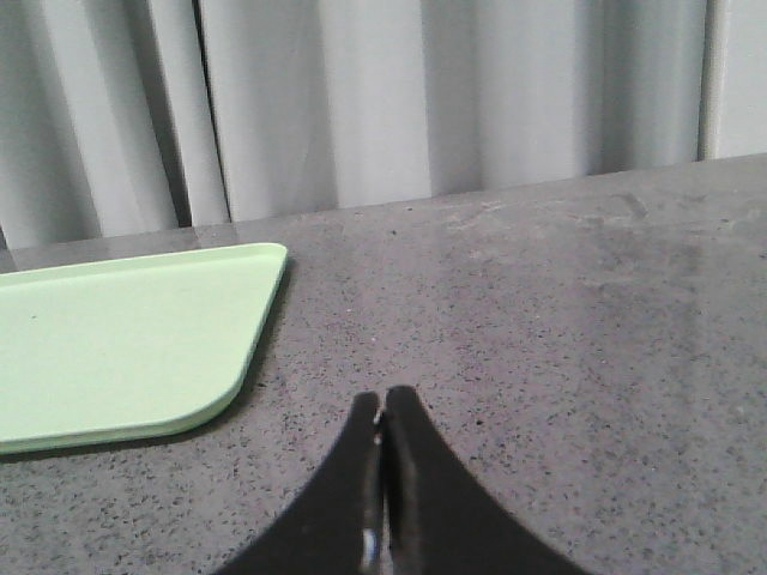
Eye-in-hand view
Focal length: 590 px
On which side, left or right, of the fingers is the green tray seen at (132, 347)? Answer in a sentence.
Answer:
The lateral correction needed for the green tray is to the left.
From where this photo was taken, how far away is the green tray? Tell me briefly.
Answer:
The depth of the green tray is 390mm.
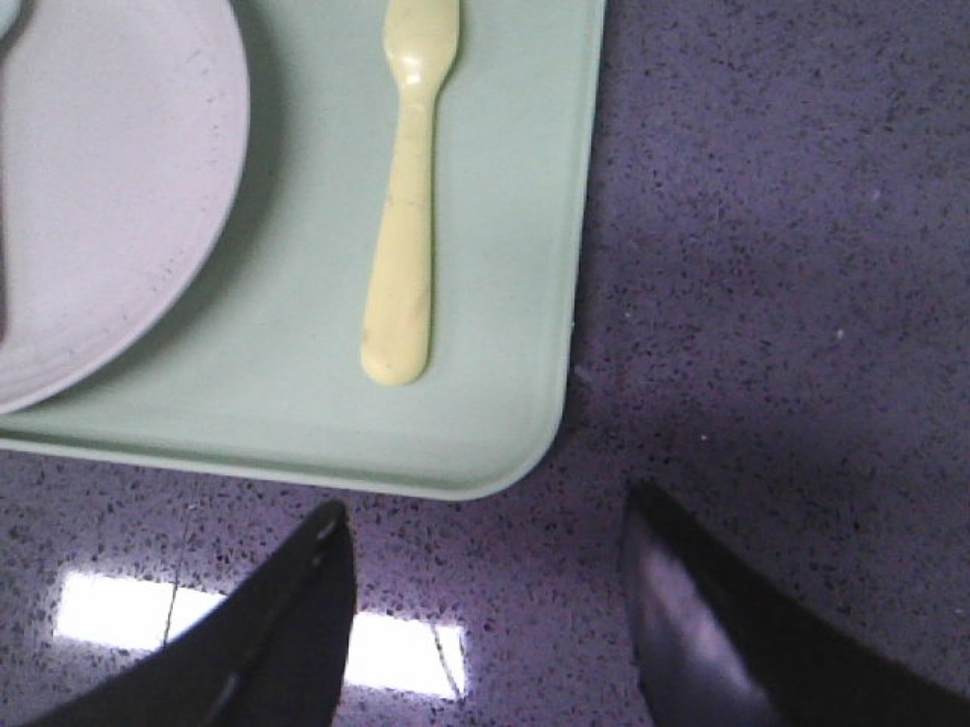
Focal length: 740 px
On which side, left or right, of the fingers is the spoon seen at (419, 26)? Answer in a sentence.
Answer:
The lateral correction needed for the spoon seen at (419, 26) is to the left.
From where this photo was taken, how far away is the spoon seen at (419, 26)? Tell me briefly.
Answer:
The depth of the spoon seen at (419, 26) is 265mm.
